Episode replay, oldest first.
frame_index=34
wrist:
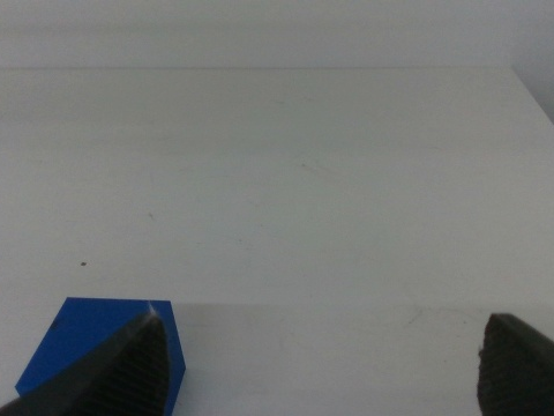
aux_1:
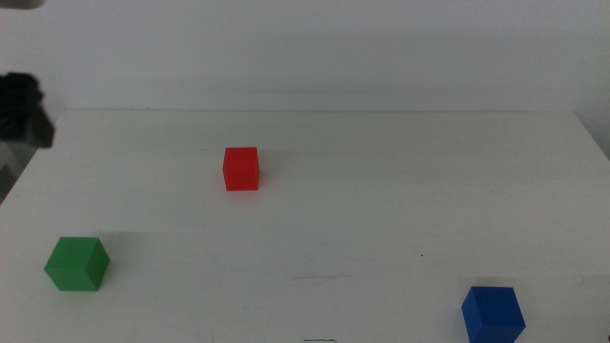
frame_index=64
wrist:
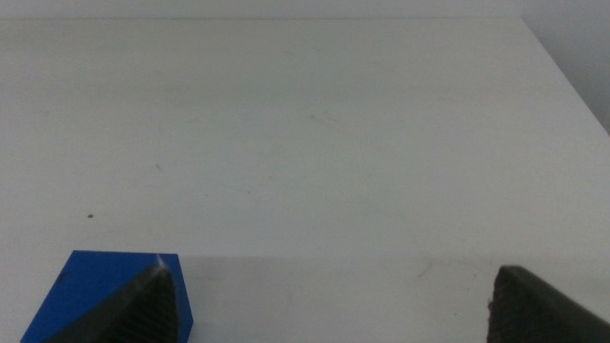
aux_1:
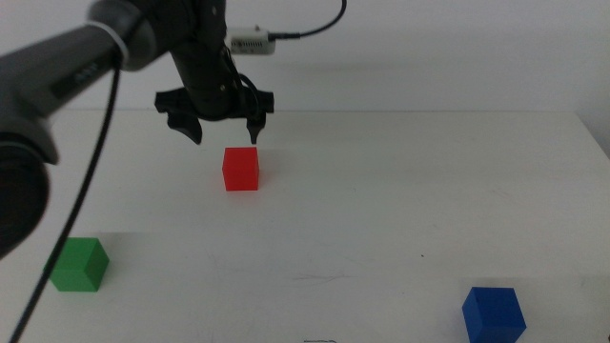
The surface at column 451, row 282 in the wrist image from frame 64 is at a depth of three hundred millimetres.
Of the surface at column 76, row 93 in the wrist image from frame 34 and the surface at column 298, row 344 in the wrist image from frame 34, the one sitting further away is the surface at column 76, row 93 in the wrist image from frame 34.
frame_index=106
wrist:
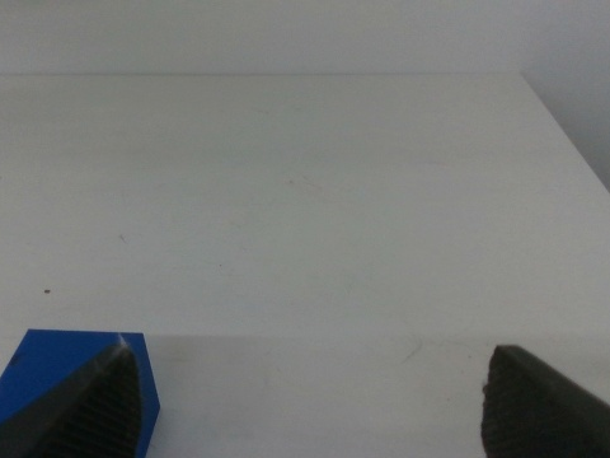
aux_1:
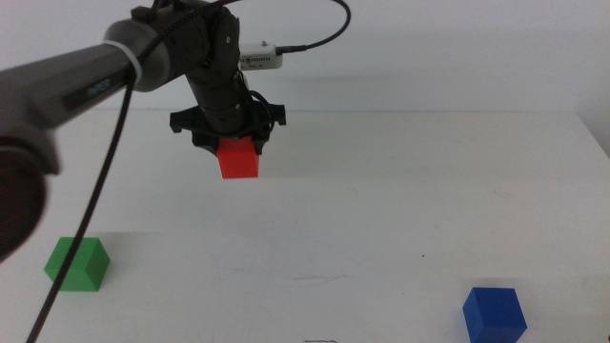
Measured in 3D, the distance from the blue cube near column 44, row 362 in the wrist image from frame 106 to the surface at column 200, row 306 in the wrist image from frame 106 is one hundred eight millimetres.
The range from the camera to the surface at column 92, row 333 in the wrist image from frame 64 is eighty-five millimetres.
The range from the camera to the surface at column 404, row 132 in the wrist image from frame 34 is four hundred eighty-nine millimetres.
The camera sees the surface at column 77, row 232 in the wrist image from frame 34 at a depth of three hundred eighty-two millimetres.
